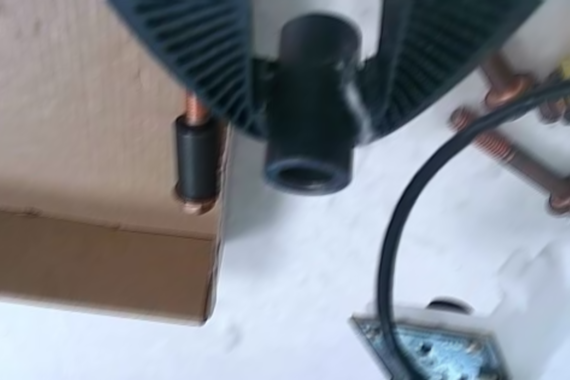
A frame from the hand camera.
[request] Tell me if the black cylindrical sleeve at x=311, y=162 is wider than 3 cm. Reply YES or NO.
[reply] NO
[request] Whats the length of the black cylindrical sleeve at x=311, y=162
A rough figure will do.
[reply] Approx. 4 cm
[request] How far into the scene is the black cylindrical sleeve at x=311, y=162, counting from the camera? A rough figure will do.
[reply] Approx. 11 cm
